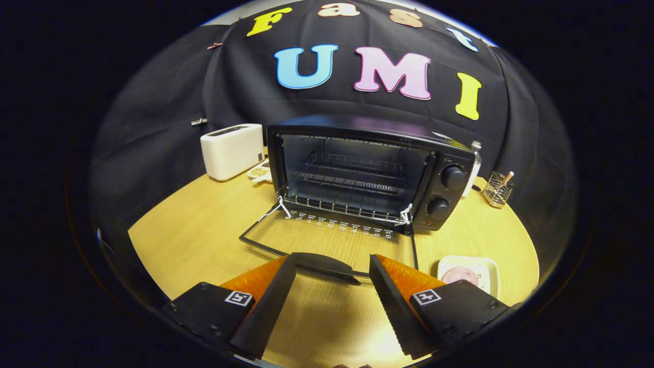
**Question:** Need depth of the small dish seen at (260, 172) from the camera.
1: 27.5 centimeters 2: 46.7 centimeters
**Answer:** 2

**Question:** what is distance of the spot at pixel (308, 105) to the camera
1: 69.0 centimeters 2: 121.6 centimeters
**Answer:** 1

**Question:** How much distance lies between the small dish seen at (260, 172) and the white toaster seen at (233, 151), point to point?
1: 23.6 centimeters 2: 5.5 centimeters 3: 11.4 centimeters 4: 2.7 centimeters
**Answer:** 3

